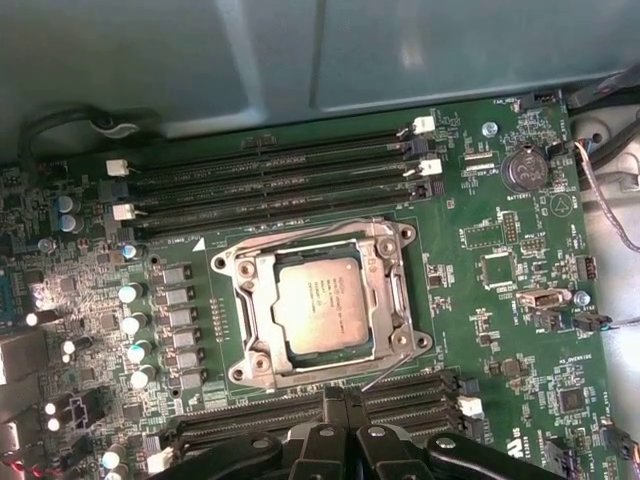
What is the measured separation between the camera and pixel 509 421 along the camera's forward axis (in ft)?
0.669

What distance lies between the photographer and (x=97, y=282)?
193 millimetres

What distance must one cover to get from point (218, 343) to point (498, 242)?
5.97 inches

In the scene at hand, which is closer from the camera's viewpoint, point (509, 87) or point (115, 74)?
point (115, 74)

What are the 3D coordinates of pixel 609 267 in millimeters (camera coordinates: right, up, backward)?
(164, -13, -222)

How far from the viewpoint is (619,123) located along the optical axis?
0.740 feet

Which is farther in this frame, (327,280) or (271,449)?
(327,280)

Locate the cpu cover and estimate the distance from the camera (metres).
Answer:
(262,321), 0.191 metres

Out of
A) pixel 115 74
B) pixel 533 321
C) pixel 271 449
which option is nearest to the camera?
pixel 271 449

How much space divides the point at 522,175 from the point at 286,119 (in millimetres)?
122

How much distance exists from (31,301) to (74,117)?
98mm

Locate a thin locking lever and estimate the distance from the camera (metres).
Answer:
(389,369), 0.199 metres

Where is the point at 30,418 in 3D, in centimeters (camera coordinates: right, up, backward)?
(-13.6, -8.2, -18.4)

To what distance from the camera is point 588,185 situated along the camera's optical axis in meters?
0.223

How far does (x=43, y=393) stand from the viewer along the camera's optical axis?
0.625 ft

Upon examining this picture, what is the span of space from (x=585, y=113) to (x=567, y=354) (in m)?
0.137

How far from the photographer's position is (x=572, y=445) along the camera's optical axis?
206 mm

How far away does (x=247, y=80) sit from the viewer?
15.1 centimetres

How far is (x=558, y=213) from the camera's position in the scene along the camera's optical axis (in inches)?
8.13
